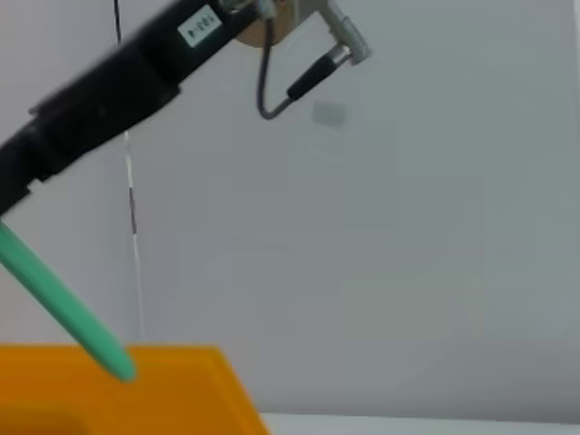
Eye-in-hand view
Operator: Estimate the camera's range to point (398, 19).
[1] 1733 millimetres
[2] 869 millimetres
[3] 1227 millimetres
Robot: 2
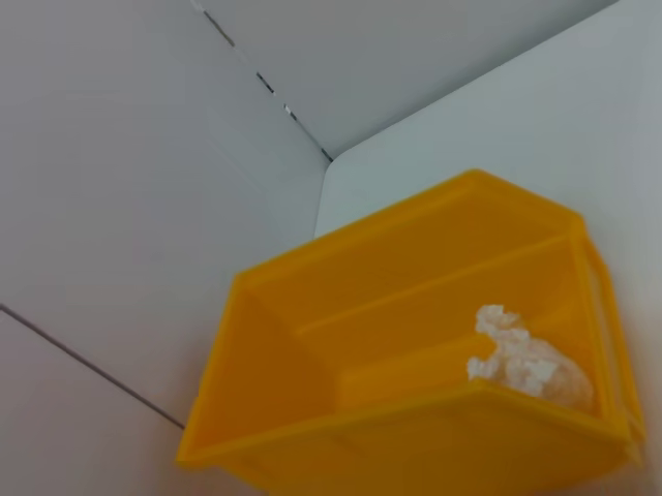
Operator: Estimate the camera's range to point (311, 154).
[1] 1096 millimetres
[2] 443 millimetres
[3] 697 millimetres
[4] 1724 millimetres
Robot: 3
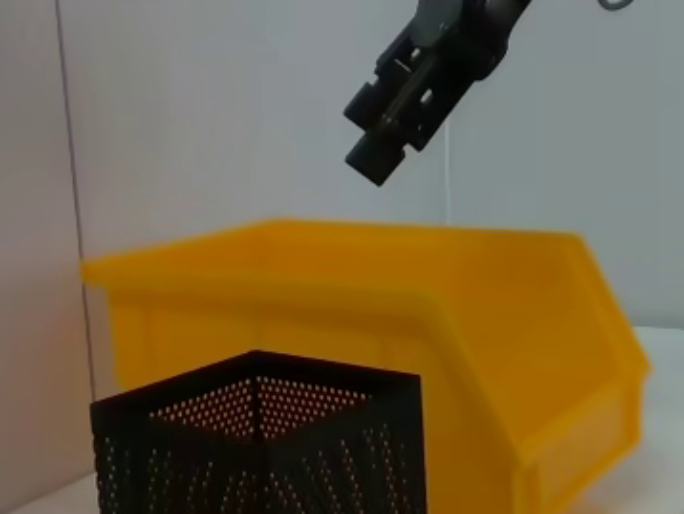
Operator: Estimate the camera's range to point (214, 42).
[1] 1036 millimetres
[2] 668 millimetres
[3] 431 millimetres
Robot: 2
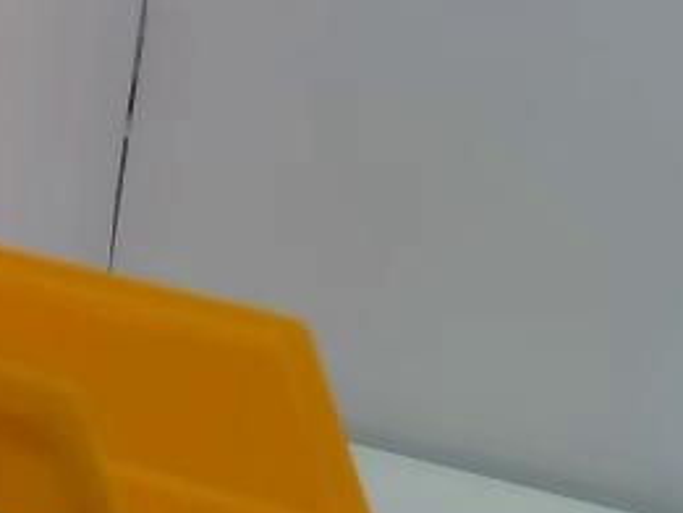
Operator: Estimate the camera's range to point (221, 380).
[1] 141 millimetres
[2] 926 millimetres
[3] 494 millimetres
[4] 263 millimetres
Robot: 3
